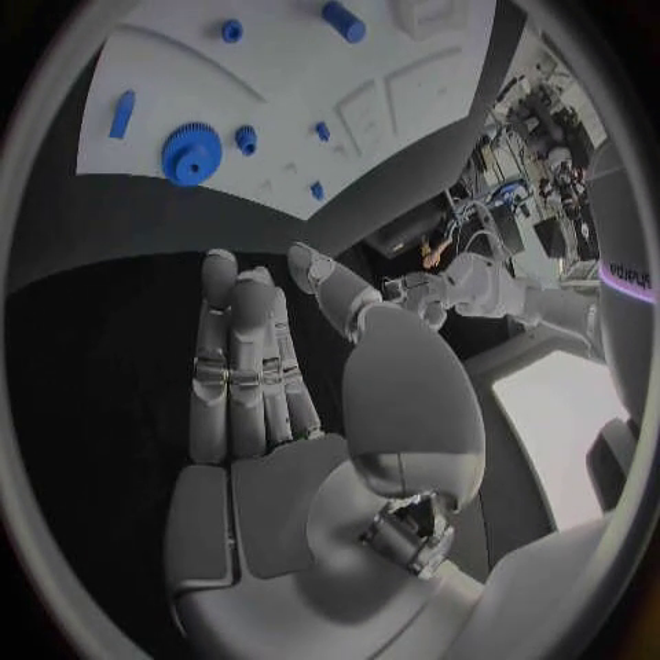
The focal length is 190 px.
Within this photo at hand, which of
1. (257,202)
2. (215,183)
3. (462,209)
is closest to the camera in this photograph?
(215,183)

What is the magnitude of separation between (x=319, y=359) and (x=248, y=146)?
3.531 ft

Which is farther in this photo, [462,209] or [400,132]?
[462,209]

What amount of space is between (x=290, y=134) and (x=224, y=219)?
0.153 meters

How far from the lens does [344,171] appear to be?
27.9 centimetres

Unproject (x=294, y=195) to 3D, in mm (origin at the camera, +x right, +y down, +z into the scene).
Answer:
(-53, -186, 287)

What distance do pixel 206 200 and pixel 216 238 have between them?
9.6cm

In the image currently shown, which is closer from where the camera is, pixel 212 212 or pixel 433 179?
pixel 212 212

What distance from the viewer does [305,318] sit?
1146 millimetres

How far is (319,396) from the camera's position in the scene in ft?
3.572

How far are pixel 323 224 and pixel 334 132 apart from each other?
270mm

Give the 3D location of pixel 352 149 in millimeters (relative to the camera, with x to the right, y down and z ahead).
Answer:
(42, -223, 233)

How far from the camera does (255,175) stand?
0.202 m

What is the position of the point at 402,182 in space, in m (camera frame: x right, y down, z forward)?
(0.198, -0.305, 0.397)

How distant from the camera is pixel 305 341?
109.3 centimetres

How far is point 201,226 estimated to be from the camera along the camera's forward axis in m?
0.233

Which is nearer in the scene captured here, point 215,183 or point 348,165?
point 215,183

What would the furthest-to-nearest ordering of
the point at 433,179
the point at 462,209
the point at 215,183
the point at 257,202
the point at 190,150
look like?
the point at 462,209 → the point at 433,179 → the point at 257,202 → the point at 215,183 → the point at 190,150

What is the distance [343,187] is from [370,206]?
0.183 meters

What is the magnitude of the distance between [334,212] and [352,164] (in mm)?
158

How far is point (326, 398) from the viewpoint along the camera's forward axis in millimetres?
1150

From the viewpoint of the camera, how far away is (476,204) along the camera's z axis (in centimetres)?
90.8

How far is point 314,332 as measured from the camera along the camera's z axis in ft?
3.888
